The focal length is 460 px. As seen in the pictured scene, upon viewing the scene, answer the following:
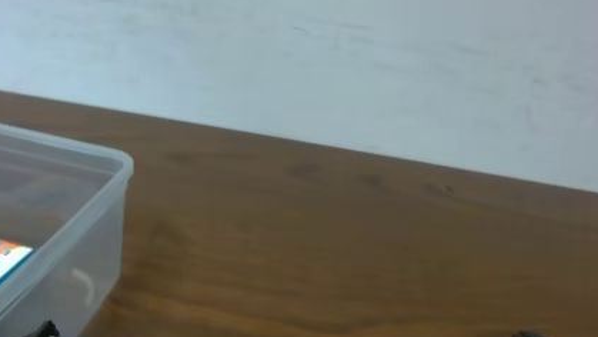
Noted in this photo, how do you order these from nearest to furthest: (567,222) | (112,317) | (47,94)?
(112,317) → (567,222) → (47,94)

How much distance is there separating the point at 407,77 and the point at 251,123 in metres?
0.202

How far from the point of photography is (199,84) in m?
0.585

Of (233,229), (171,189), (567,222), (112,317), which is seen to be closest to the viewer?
(112,317)

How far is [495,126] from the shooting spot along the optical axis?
0.602 meters

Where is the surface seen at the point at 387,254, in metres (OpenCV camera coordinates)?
(0.082, 0.081, 0.431)

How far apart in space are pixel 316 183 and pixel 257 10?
20.7 cm

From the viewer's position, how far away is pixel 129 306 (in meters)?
0.321

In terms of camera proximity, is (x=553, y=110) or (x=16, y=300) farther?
(x=553, y=110)

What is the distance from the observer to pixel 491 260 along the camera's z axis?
0.452 m

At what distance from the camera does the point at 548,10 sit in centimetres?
54.0

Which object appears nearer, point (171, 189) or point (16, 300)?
point (16, 300)

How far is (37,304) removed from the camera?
22.6 cm

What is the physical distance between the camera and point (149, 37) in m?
0.561

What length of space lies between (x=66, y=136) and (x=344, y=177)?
1.104ft

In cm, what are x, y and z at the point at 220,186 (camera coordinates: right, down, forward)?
(-8.5, 2.0, 49.5)

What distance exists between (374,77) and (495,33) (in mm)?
143

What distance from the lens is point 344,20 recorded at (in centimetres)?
54.0

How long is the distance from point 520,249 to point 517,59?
0.749 ft

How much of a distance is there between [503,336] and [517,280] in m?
0.085

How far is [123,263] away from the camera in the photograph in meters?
0.361

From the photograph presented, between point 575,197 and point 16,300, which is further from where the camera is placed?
point 575,197

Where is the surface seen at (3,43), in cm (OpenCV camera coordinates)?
(-37.2, -15.7, 57.5)
